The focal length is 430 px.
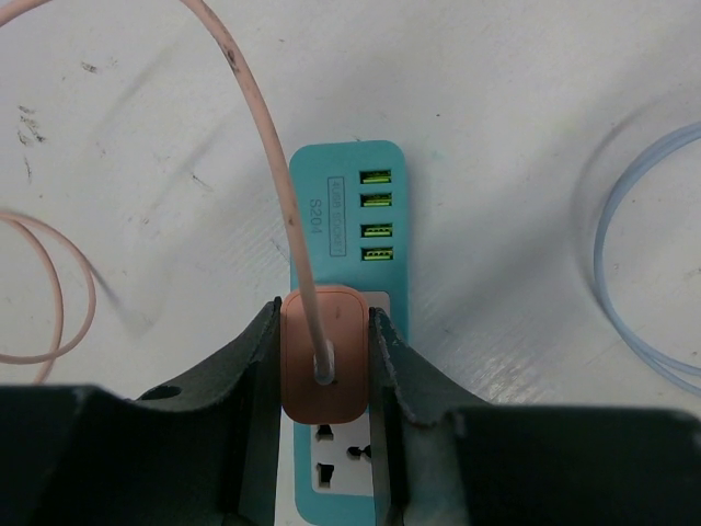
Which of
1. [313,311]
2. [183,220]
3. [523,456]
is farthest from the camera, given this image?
[183,220]

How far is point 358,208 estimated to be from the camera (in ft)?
0.572

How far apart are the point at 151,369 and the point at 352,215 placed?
0.137 m

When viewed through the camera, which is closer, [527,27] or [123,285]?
[527,27]

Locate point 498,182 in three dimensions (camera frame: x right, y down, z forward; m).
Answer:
(0.069, -0.038, 0.195)

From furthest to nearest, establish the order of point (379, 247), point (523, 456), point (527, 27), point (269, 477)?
point (527, 27) > point (379, 247) > point (269, 477) > point (523, 456)

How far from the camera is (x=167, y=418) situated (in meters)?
0.048

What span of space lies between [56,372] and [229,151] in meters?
0.154

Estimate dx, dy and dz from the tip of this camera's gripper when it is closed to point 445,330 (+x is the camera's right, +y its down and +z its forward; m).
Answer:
(0.051, 0.012, 0.050)

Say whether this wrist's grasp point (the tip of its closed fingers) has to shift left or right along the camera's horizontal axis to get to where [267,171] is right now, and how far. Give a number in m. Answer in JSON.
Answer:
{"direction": "left", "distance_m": 0.034}

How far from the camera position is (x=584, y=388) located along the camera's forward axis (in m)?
0.189

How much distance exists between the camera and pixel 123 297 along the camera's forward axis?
0.226 metres

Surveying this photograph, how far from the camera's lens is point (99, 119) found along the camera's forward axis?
228 millimetres

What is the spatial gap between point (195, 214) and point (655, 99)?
0.722 ft

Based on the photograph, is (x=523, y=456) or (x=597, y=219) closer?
(x=523, y=456)

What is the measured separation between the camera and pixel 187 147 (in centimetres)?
22.0

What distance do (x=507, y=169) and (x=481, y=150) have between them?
1.5cm

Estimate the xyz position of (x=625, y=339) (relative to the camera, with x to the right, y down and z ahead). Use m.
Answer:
(0.121, 0.032, 0.185)

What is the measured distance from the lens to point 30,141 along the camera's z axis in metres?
0.235

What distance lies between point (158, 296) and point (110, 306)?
0.095 ft

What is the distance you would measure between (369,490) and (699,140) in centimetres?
20.3

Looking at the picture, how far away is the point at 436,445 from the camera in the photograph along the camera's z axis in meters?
0.045

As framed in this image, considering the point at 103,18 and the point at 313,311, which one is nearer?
the point at 313,311

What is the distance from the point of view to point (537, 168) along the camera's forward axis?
193mm

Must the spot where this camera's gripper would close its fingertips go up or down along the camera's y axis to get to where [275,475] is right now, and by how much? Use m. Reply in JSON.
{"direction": "down", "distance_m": 0.037}

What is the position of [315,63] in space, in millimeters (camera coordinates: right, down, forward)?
(-16, -99, 209)

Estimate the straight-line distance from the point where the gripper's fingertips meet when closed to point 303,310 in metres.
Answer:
0.017
